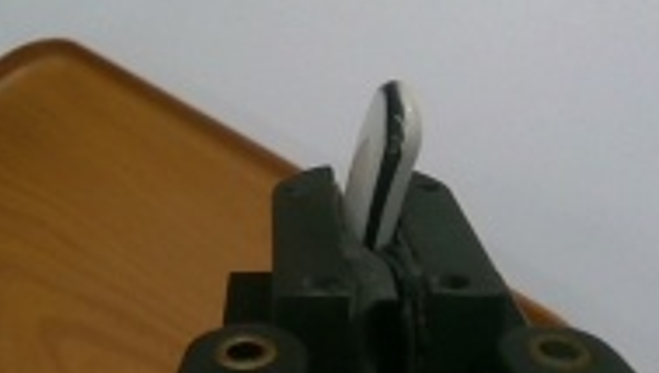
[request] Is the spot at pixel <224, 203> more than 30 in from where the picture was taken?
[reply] No.
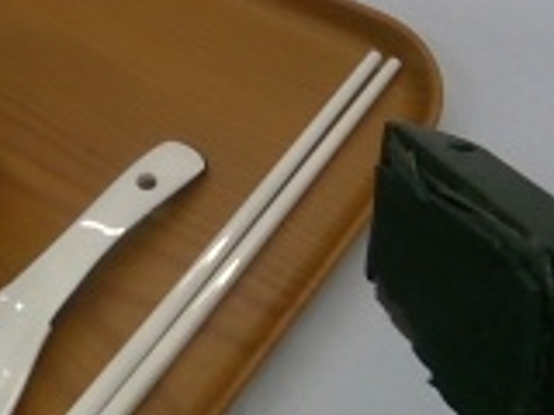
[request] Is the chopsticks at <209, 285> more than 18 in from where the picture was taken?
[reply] No.
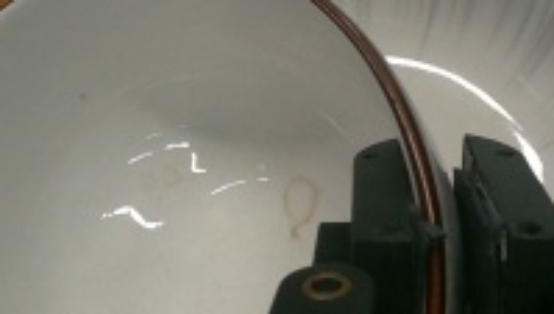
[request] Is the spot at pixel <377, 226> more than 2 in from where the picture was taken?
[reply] Yes.
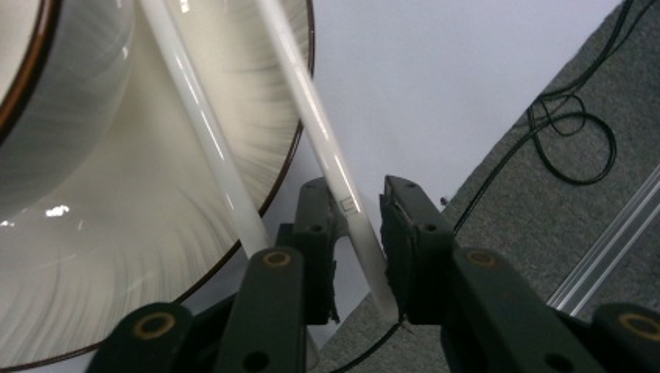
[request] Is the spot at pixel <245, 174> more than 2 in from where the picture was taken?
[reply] Yes.
